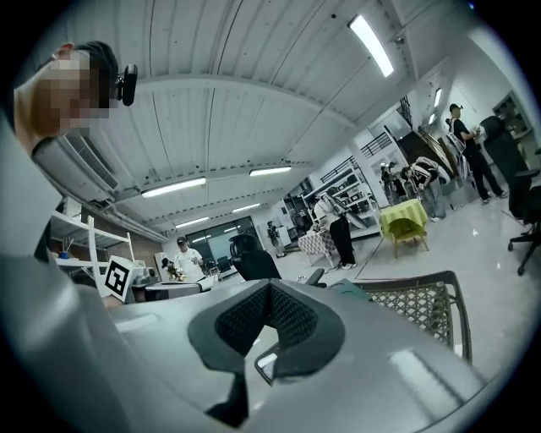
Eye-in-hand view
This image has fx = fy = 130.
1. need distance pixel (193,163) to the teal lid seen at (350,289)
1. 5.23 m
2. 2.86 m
2.
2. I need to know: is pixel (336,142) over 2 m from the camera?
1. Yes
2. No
1.
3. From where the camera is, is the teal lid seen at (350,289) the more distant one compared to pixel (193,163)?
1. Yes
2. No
2.
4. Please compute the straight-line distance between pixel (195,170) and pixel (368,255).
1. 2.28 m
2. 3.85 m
2.
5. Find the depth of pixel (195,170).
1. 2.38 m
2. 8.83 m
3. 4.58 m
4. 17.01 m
1.
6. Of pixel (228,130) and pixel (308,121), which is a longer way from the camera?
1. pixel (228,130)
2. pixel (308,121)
2.
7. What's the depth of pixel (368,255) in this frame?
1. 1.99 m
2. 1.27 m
1.
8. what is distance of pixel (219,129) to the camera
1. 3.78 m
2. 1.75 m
2.
